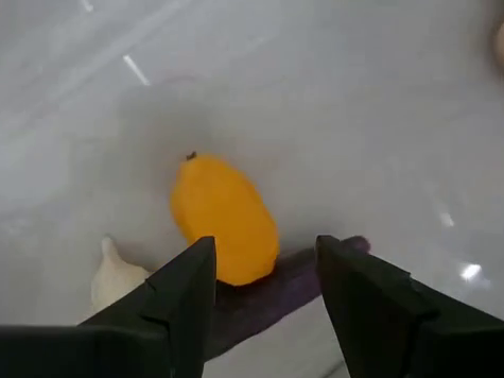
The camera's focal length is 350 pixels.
How long is the yellow rounded fruit at <219, 208> in actual size?
=> A ruler laid along the yellow rounded fruit at <219, 208> would read about 3.0 in.
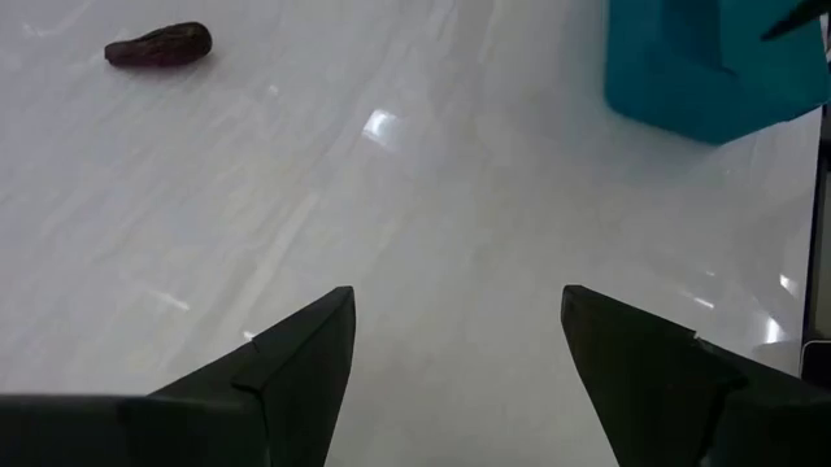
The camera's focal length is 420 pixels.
How long is the partly hidden eggplant at <177, 44> in actual size?
=> A ruler laid along the partly hidden eggplant at <177, 44> would read about 2.3 in.
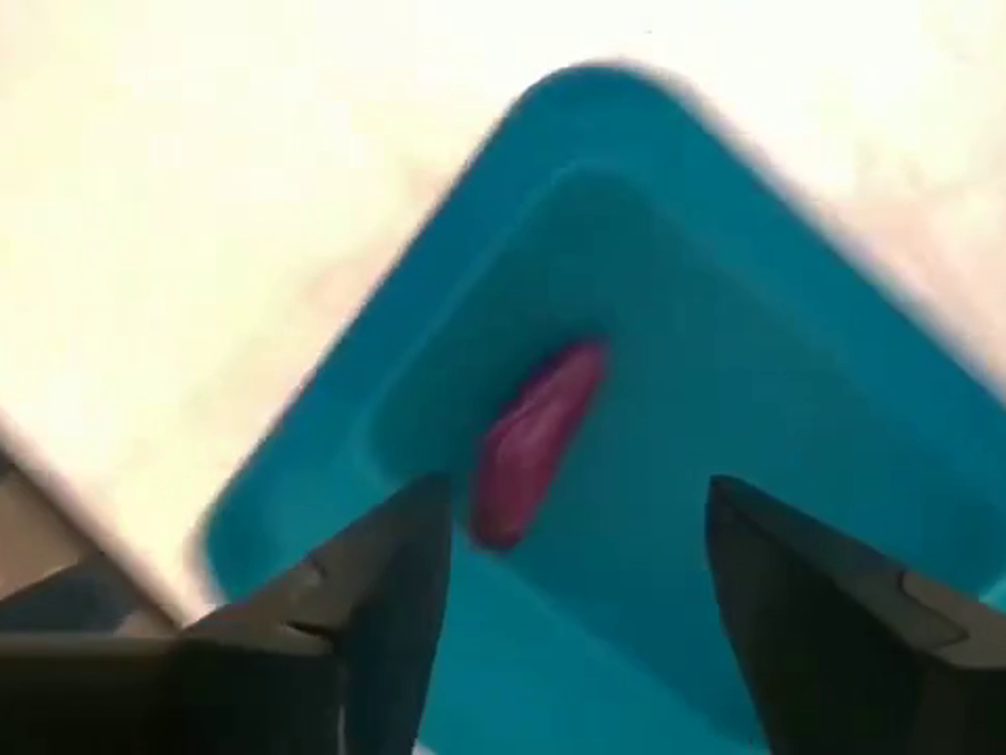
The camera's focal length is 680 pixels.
How long is the small purple eggplant at <529, 439> in actual size?
=> A ruler laid along the small purple eggplant at <529, 439> would read about 2.4 in.
